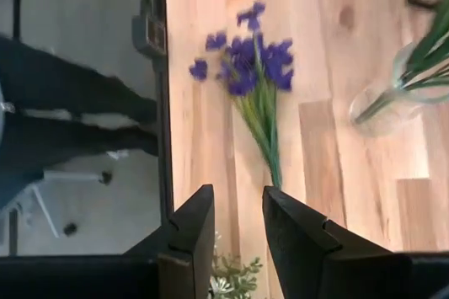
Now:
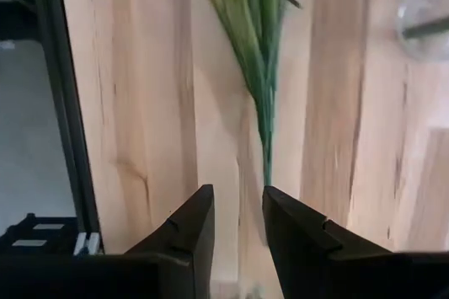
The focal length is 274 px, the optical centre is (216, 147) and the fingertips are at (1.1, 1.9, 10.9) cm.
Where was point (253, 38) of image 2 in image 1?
[260, 128]
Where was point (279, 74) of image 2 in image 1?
[282, 150]
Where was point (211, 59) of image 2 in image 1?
[244, 144]
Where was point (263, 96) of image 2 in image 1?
[270, 159]
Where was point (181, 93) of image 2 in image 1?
[227, 163]
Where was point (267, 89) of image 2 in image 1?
[272, 155]
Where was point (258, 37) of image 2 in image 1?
[262, 127]
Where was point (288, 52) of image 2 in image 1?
[288, 137]
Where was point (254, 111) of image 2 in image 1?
[269, 171]
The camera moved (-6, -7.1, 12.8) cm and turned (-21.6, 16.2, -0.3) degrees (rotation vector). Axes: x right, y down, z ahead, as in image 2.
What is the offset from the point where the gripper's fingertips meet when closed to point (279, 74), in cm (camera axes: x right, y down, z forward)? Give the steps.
In image 1: (282, 150)
Lens distortion: small
Corrected for the turn = (282, 150) rotated by (21.6, -16.2, 0.3) degrees = (204, 43)
Shift in x = 204 - 279 = -75 px
Pixels from centre = 204 - 216 = -12 px
Depth = (focal length * move right - pixels from centre * move ahead) / shift = (274 * (-6) - (-12) * 12.8) / (-75) = (-1644 - (-153.6)) / (-75) = -1490.4 / (-75) = 19.9 cm
Right of the camera = (x - centre x) * depth / focal length = (279 - 216) * 19.9 / 274 = 4.6 cm
Down from the camera = (y - centre y) * depth / focal length = (74 - 147) * 19.9 / 274 = -5.3 cm
Offset = (right, down, depth) - fingertips = (4.6, -5.3, 19.9) - (1.1, 1.9, 10.9) = (3.5, -7.2, 9.0) cm
If I closed now, would that point be between the fingertips? no
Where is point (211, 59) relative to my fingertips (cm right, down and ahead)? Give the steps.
In image 1: (244, 144)
Lens distortion: small
Corrected for the turn = (244, 144) rotated by (21.6, -16.2, 0.3) degrees = (164, 34)
Shift in x = 164 - 211 = -47 px
Pixels from centre = 164 - 216 = -52 px
Depth = (focal length * move right - pixels from centre * move ahead) / shift = (274 * (-6) - (-52) * 12.8) / (-47) = (-1644 - (-665.6)) / (-47) = -978.4 / (-47) = 20.8 cm
Right of the camera = (x - centre x) * depth / focal length = (211 - 216) * 20.8 / 274 = -0.4 cm
Down from the camera = (y - centre y) * depth / focal length = (59 - 147) * 20.8 / 274 = -6.7 cm
Offset = (right, down, depth) - fingertips = (-0.4, -6.7, 20.8) - (1.1, 1.9, 10.9) = (-1.5, -8.6, 9.9) cm
If I closed now, would that point be between the fingertips? no
